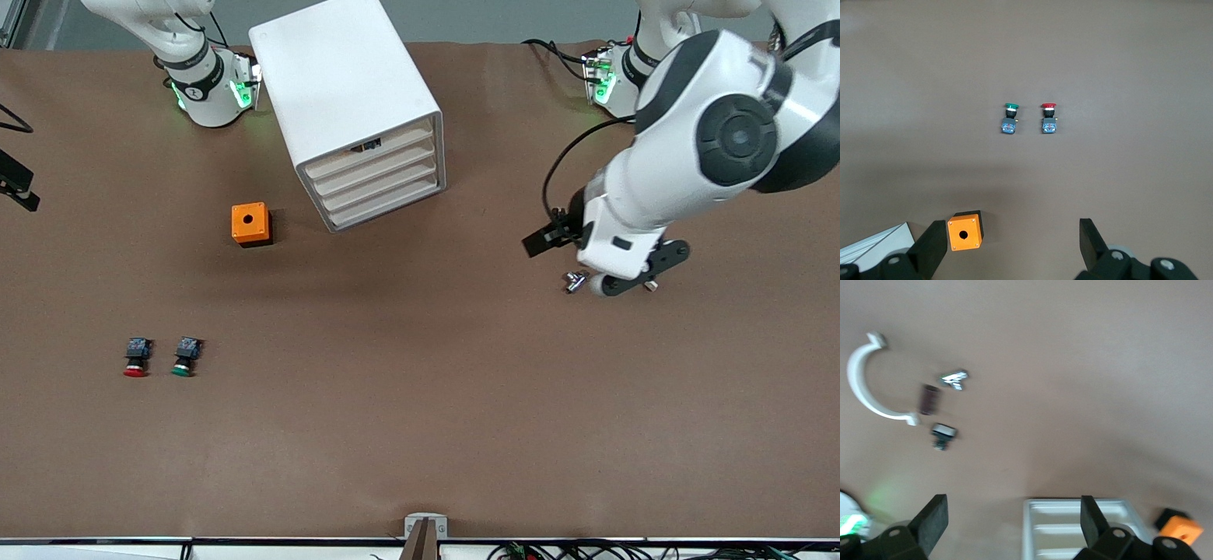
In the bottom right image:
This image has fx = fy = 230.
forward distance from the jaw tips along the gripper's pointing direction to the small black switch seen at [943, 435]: 34.8 cm
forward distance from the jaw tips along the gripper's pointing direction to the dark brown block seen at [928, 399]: 33.2 cm
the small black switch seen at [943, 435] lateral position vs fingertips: Left: 18.3 cm
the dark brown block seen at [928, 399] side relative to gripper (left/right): Left
